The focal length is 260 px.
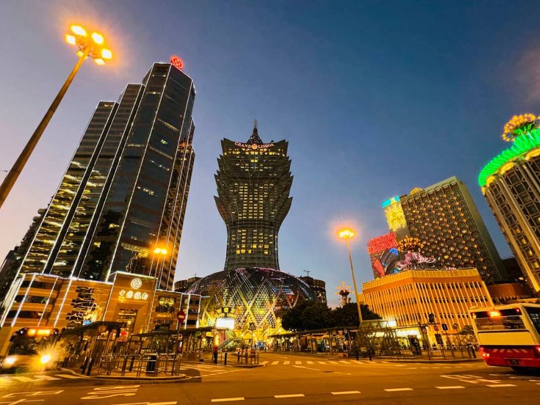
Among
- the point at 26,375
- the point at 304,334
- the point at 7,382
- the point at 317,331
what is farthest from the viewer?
the point at 304,334

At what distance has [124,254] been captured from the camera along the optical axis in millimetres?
77327

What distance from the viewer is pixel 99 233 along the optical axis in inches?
3144

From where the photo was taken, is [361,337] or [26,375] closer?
[26,375]

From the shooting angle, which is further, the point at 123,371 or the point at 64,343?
the point at 64,343

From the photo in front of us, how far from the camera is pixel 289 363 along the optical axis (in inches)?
993

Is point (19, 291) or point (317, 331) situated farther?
point (19, 291)

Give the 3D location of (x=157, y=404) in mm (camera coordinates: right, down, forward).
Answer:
(-3237, 5808, 7513)

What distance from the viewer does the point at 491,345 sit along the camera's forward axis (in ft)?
43.3

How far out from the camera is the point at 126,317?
6172cm

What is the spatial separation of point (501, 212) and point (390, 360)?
76.1 meters

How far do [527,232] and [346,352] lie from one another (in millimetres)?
65748

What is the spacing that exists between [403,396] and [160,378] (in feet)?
38.9

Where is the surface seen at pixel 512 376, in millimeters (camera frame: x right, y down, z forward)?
(10989, 7909, 11811)

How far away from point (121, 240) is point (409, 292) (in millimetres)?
87236

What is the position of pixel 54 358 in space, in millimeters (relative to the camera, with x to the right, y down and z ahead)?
(-17599, 12768, 21394)

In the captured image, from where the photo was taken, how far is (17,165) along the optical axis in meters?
6.93

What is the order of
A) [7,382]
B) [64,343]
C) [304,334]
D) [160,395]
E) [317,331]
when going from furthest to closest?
[304,334] → [317,331] → [64,343] → [7,382] → [160,395]

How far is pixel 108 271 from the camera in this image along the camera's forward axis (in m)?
73.1

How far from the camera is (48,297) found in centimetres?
5668

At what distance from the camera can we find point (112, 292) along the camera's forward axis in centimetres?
6120

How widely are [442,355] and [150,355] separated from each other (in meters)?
32.3

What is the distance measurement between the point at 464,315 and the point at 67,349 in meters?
93.1
